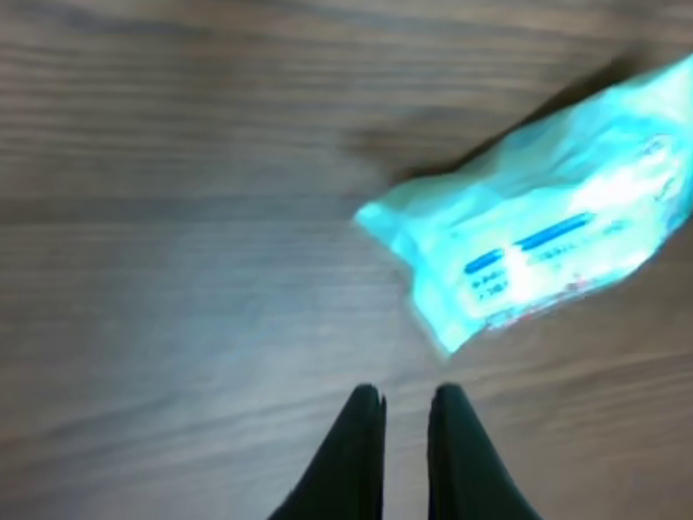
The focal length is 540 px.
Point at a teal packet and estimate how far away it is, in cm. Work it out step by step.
Pixel: (522, 230)
Edge pixels: (531, 125), (603, 286)
Span in the image = sqrt((603 - 531)^2 + (286 - 125)^2) = 176 px
True span: about 6.5 cm
Depth = focal length * true span / span in the image = 540 * 6.5 / 176 = 19.9 cm
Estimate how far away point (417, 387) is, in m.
0.258
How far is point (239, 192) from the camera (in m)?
0.202
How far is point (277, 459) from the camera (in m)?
0.261
